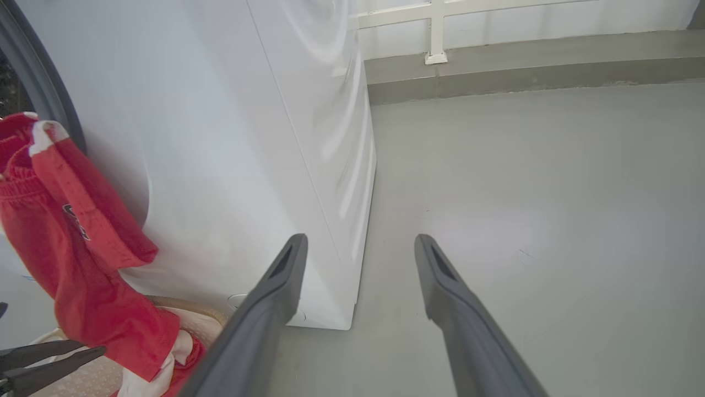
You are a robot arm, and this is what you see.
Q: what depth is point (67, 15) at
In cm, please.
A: I'd estimate 14.2 cm.
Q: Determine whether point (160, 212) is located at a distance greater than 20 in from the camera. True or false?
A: False
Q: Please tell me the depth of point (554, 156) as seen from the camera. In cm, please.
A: It's 61.7 cm away.
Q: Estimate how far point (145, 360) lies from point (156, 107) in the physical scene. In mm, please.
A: Estimated: 324 mm.
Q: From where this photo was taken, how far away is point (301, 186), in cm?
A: It's 23.9 cm away.
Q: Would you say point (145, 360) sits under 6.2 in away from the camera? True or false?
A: False
